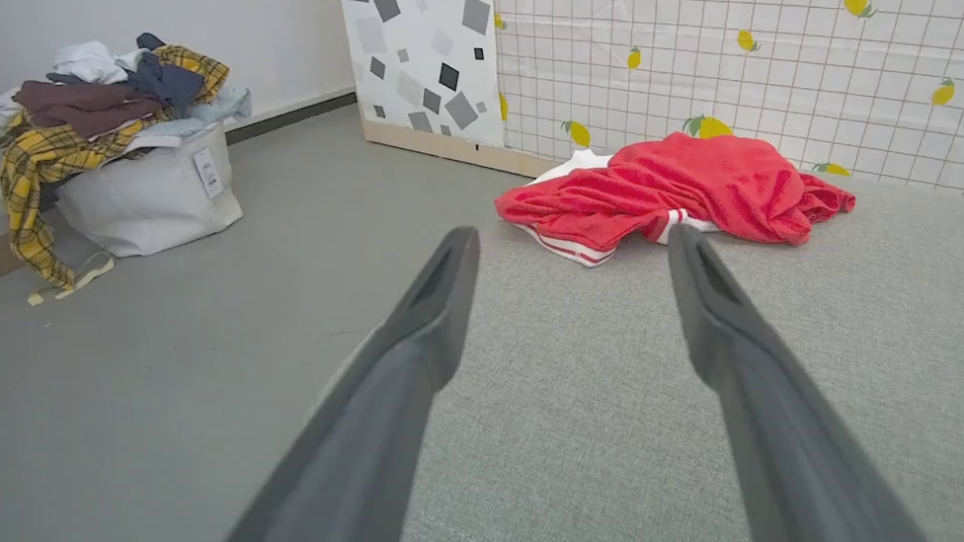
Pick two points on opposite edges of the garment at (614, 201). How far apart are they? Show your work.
Physical size ≈ 28.8 cm
Opposite edges: (499, 213), (822, 180)
Size in pixels = √((822 - 499)² + (213 - 180)²) = 325 px
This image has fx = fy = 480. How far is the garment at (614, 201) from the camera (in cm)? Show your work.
Depth = focal length × physical size / size in pixels = 480 × 28.8 / 325 = 42.5 cm
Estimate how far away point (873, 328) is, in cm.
30.2
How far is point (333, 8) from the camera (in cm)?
175.8
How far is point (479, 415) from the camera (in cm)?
28.0
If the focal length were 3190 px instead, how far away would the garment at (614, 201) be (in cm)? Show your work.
Depth = focal length × physical size / size in pixels = 3190 × 28.8 / 325 = 282.7 cm
